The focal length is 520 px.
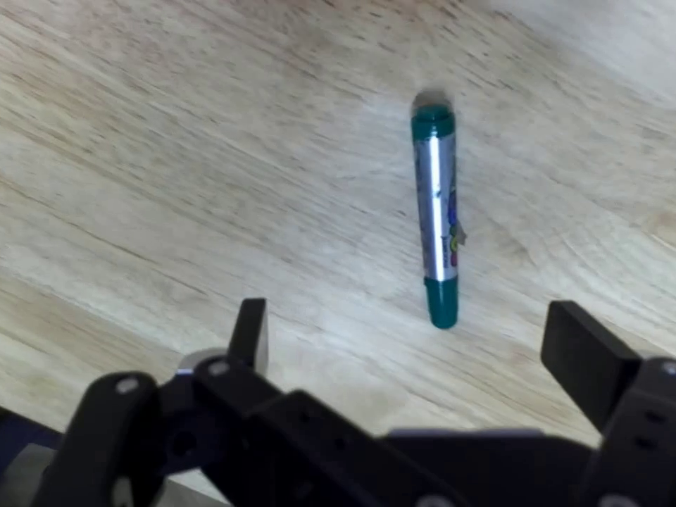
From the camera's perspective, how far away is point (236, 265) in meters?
0.294

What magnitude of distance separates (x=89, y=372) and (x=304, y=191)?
0.662 feet

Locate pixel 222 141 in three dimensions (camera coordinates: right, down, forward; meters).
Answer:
(-0.059, -0.057, 0.261)

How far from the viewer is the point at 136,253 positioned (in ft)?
0.971

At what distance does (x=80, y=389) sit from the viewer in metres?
0.348

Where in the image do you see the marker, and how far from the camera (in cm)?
(437, 203), 24.8 cm

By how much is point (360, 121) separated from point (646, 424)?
19.0 cm

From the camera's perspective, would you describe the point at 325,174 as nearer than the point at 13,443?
Yes

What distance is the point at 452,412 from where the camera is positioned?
1.080 ft

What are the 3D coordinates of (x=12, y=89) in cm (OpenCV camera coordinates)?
(-16.8, -8.5, 25.9)

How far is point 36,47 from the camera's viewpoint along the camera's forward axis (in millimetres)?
249

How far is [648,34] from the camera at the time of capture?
0.226 meters

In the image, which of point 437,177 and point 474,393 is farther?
point 474,393

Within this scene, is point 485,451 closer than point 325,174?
Yes

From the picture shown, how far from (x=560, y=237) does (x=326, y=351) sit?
14.6cm

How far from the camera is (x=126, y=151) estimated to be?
268mm

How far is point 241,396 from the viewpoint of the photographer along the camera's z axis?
10.3cm

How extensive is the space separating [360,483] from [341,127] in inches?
7.98
